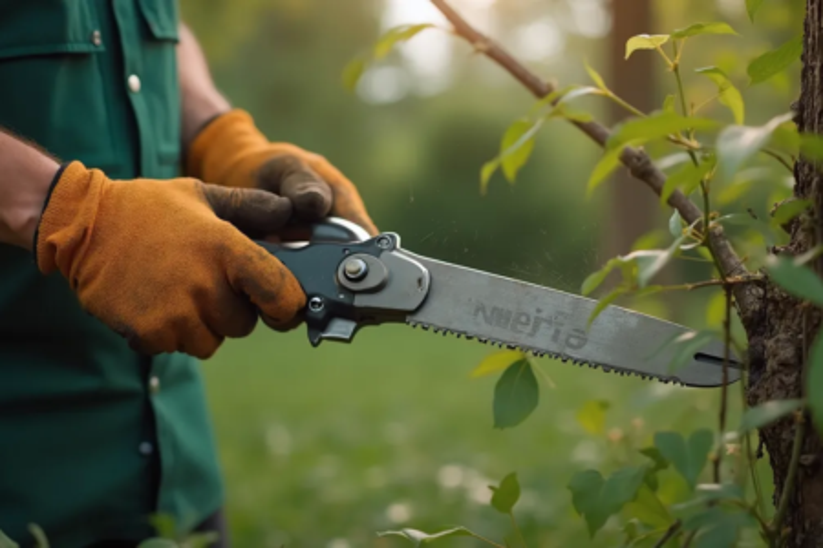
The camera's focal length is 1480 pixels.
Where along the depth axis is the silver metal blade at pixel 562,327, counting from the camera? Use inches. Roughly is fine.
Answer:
37 in
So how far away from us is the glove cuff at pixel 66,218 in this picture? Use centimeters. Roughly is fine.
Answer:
98 cm
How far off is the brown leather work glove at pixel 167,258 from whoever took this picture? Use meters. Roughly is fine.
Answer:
0.98 m
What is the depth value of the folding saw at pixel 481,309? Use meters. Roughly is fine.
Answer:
0.97 m
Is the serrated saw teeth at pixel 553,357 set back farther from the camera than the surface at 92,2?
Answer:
no
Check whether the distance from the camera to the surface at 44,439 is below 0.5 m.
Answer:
no
